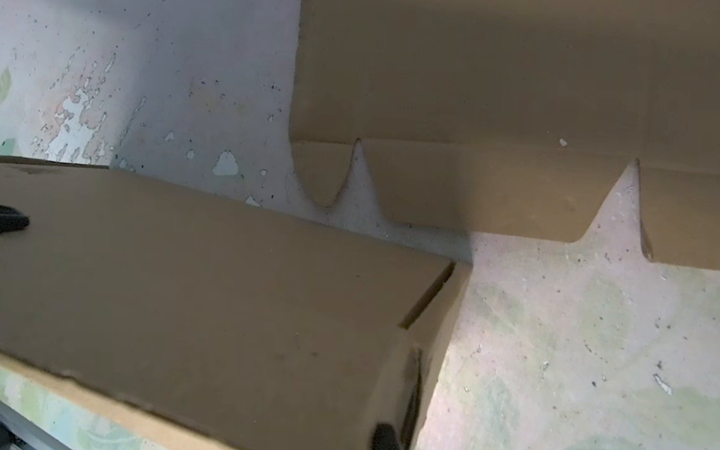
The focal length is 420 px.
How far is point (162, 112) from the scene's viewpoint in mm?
327

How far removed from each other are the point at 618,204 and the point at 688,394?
0.327ft

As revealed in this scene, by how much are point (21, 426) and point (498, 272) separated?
1.364 feet

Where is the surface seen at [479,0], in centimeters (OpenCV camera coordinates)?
(7.3, -12.7, 25.2)

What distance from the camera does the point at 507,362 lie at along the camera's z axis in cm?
25.5

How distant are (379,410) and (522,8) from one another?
236mm

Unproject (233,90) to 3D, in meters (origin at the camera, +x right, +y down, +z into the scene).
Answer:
(-0.091, -0.092, 0.308)

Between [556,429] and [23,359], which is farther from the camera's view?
[556,429]

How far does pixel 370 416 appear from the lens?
3.55 inches

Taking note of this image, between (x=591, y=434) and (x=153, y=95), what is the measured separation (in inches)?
14.39

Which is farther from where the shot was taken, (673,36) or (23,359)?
(673,36)

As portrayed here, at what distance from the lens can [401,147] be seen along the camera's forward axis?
0.268m

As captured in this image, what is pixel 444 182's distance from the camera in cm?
25.8

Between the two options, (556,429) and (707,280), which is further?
(556,429)

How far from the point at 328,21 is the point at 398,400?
246 millimetres

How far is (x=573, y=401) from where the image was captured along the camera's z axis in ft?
0.804

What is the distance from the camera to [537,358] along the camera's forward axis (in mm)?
250

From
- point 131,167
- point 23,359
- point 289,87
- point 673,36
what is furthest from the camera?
point 131,167

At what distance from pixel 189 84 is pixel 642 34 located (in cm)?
29.8

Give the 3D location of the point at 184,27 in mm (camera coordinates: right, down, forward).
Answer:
(-134, -141, 320)

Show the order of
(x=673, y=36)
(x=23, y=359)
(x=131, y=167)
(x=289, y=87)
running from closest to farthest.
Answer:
1. (x=23, y=359)
2. (x=673, y=36)
3. (x=289, y=87)
4. (x=131, y=167)

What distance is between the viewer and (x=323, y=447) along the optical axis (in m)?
0.079

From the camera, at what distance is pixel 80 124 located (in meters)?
0.353
